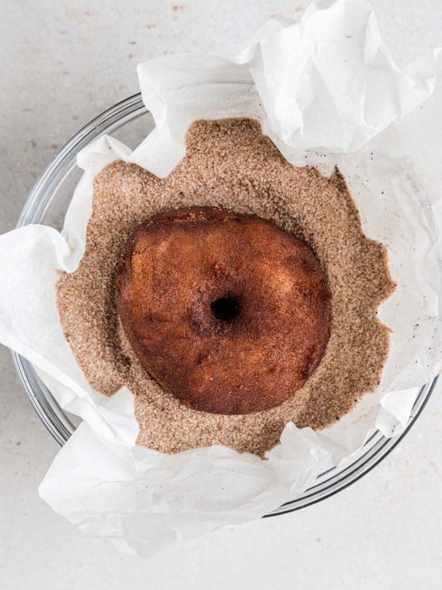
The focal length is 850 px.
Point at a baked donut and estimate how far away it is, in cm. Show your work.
Location: (222, 307)
Edges: (130, 238), (311, 373)
Size in pixels = √((311 - 130)² + (373 - 238)²) = 226 px
Actual size ≈ 9.0 cm
Depth = focal length × actual size / size in pixels = 850 × 9.0 / 226 = 33.8 cm
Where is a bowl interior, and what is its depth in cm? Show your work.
Location: (53, 215)
Edges: (45, 170), (330, 495)
Size in pixels = √((330 - 45)² + (495 - 170)²) = 432 px
Actual size ≈ 18.6 cm
Depth = focal length × actual size / size in pixels = 850 × 18.6 / 432 = 36.6 cm
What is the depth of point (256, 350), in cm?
33.6
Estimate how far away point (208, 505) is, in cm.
35.6
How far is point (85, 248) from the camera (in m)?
0.35
